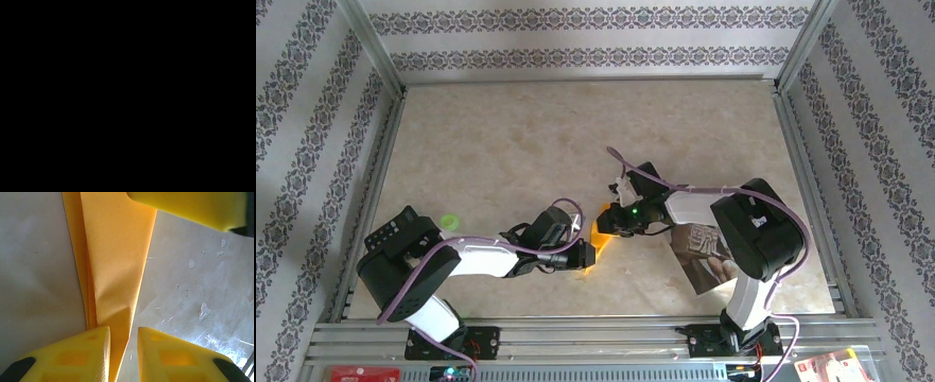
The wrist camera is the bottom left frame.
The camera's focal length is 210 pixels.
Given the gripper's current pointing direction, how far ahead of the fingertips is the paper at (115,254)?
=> 11 mm or so.
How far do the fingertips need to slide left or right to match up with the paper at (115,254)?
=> Roughly 4 mm left.
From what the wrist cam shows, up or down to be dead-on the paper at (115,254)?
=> Up.
